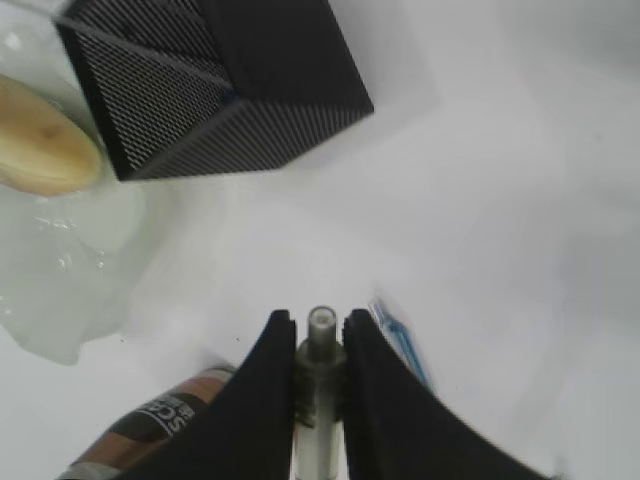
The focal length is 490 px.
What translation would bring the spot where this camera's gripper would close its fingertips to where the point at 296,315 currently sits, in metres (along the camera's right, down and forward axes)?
(-0.015, 0.035, 0.191)

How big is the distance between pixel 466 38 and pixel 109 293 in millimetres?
320

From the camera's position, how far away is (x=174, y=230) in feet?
1.183

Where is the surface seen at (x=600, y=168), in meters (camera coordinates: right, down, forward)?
(0.120, -0.023, 0.214)

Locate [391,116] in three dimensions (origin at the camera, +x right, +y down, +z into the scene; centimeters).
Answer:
(3.6, -5.5, 26.0)

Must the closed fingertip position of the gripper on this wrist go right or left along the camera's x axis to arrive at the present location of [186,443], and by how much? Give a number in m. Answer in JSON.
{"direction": "left", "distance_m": 0.017}

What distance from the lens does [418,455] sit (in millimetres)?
64

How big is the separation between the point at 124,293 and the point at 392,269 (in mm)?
230

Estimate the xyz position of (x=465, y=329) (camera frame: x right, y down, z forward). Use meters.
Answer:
(0.074, 0.057, 0.256)

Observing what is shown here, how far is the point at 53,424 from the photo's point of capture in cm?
49.2

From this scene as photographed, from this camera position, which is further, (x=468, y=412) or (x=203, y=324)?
(x=203, y=324)

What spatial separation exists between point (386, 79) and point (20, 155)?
9.60 inches

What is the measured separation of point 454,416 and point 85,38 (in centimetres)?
20.5

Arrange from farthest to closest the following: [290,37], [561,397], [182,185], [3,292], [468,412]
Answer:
[3,292] > [182,185] > [468,412] > [561,397] > [290,37]

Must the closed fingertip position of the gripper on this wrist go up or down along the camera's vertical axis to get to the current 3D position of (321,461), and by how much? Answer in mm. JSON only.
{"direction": "down", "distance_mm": 31}

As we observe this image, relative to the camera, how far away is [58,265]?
407 mm

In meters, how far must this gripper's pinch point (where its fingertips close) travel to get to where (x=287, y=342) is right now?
0.023

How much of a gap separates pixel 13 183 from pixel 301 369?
33.4 cm

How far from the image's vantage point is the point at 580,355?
22.9 centimetres

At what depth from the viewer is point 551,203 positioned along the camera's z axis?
0.742 feet

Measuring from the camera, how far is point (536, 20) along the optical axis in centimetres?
21.7

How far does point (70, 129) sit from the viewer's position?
0.337 meters

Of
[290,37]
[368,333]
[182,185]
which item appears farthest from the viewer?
[182,185]

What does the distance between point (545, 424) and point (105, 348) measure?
0.351 metres

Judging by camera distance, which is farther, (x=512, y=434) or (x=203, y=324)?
(x=203, y=324)

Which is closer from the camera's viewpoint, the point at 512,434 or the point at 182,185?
the point at 512,434

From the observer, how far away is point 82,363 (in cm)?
45.0
